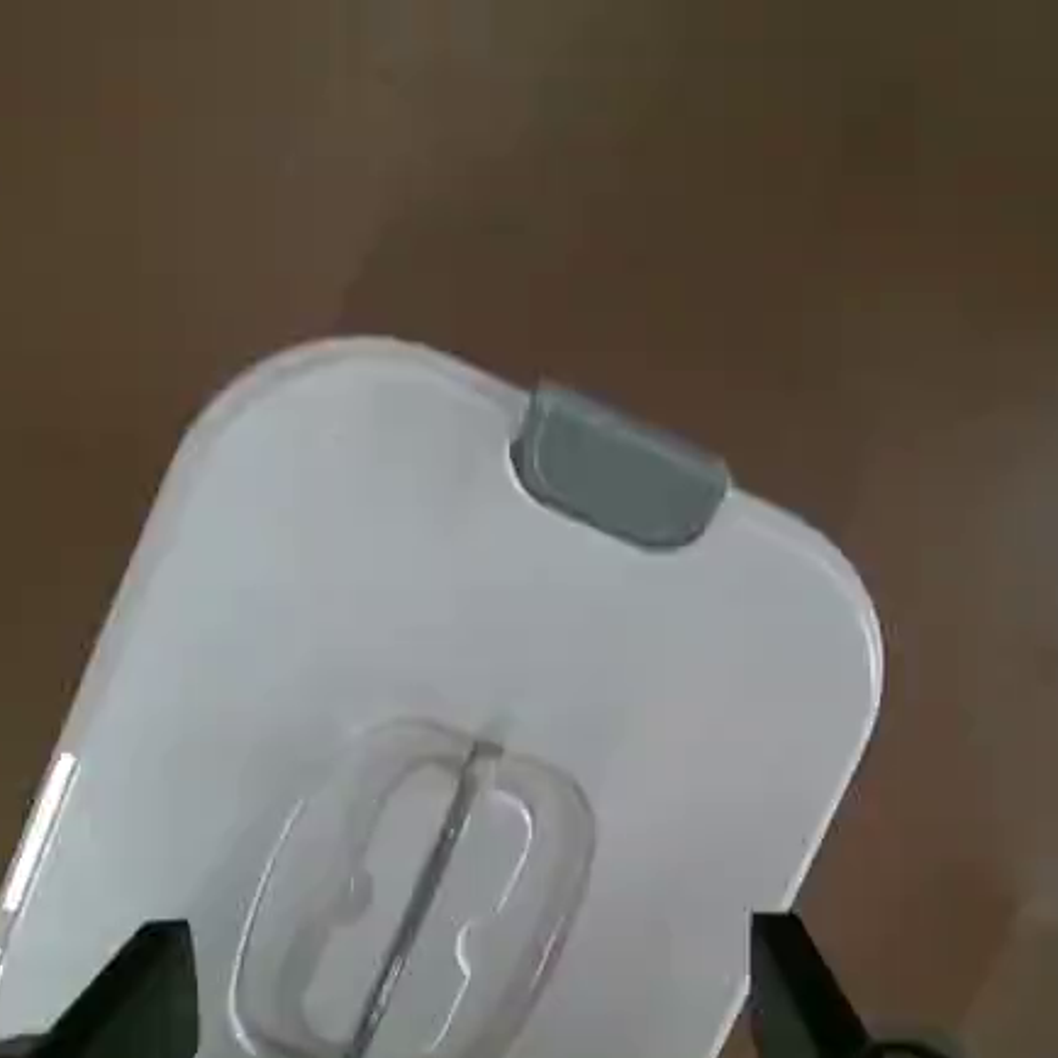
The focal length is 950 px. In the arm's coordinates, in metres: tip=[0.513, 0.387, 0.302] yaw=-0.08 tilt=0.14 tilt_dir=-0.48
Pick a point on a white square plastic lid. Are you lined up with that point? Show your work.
White square plastic lid: pixel (347, 574)
Going straight down, the gripper lands at: (447, 691)
Gap right in the picture ≈ -0.029 m
Gap up in the picture ≈ 0.038 m
Picture right, in the arm's axes = (cos(yaw), sin(yaw)) = (cos(-0.08), sin(-0.08)) = (0.997, -0.080)
Picture up, in the arm's axes = (-sin(yaw), cos(yaw)) = (0.080, 0.997)
Move = gap right × picture right + gap up × picture up = -0.029 × (0.997, -0.080) + 0.038 × (0.080, 0.997) = (-0.026, 0.040) m
New position = tip + move = (0.513, 0.387) + (-0.026, 0.040) = (0.487, 0.427) m
Distance to move = √((-0.026)² + 0.040²) = 0.048 m
Lined up (within 0.02 m)? 0.048 ≥ 0.02, so no
